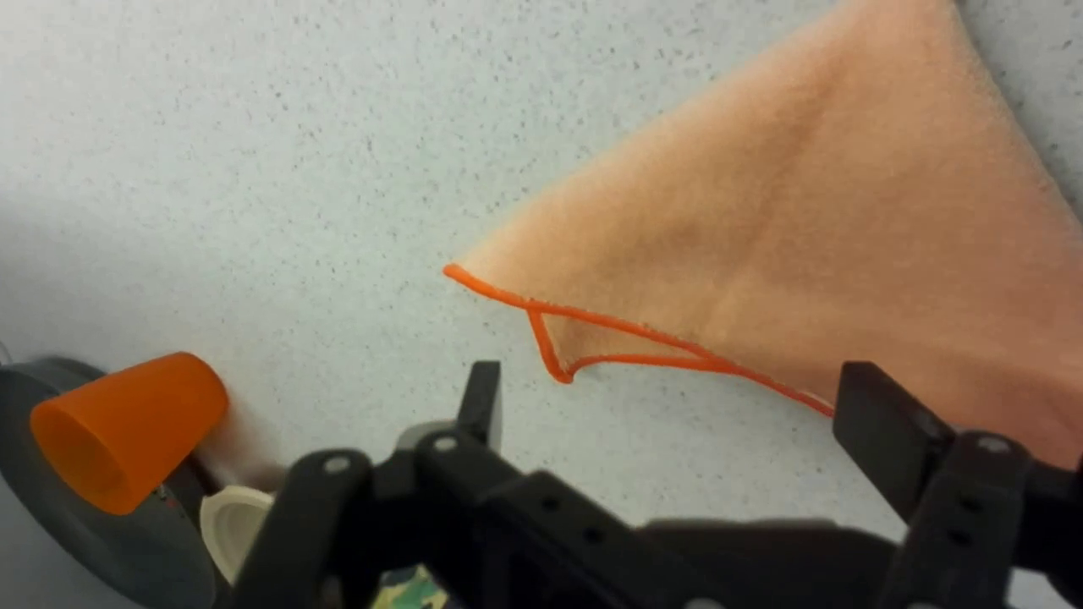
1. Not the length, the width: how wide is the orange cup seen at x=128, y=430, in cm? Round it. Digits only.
7
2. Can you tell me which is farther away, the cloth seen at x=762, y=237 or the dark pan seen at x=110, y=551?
dark pan
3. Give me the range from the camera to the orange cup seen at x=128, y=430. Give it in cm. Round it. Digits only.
34
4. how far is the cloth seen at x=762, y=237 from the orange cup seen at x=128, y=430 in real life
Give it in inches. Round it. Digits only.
14
